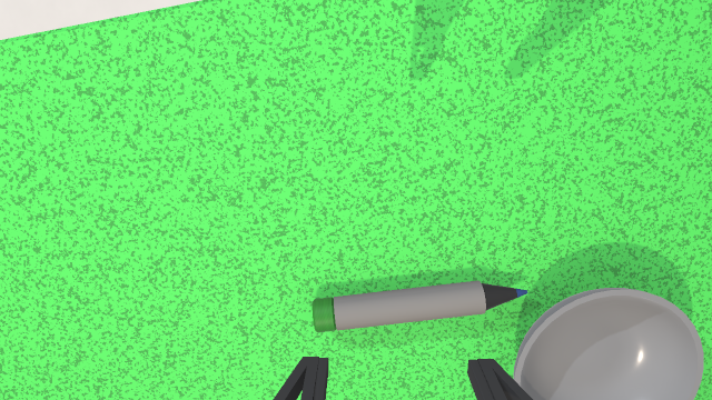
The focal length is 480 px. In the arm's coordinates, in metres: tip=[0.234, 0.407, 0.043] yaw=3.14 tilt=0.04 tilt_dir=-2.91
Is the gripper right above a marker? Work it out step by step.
Marker: pixel (408, 305)
Going straight down, the gripper lands at: (369, 219)
Offset right in the image ~ 0.018 m
Offset up in the image ~ -0.039 m
Image right, in the arm's axes = (cos(yaw), sin(yaw)) = (cos(3.14), sin(3.14)) = (-1.000, 0.002)
Image up, in the arm's axes = (-sin(yaw), cos(yaw)) = (-0.002, -1.000)
Move = offset right * image right + offset up * image up = 0.018 * (-1.000, 0.002) + (-0.039) * (-0.002, -1.000) = (-0.018, 0.039) m
Target = tip + move = (0.234, 0.407) + (-0.018, 0.039) = (0.216, 0.446) m
Distance to move = sqrt((-0.018)**2 + 0.039**2) = 0.043 m
Lined up (within 0.02 m)? 0.043 >= 0.02, so no
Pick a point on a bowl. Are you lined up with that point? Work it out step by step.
Bowl: pixel (611, 349)
Going straight down, the gripper lands at: (369, 219)
Offset right in the image ~ 0.130 m
Offset up in the image ~ -0.072 m
Image right, in the arm's axes = (cos(yaw), sin(yaw)) = (cos(3.14), sin(3.14)) = (-1.000, 0.002)
Image up, in the arm's axes = (-sin(yaw), cos(yaw)) = (-0.002, -1.000)
Move = offset right * image right + offset up * image up = 0.130 * (-1.000, 0.002) + (-0.072) * (-0.002, -1.000) = (-0.130, 0.072) m
Target = tip + move = (0.234, 0.407) + (-0.130, 0.072) = (0.104, 0.479) m
Distance to move = sqrt((-0.130)**2 + 0.072**2) = 0.149 m
Lined up (within 0.02 m)? 0.149 >= 0.02, so no
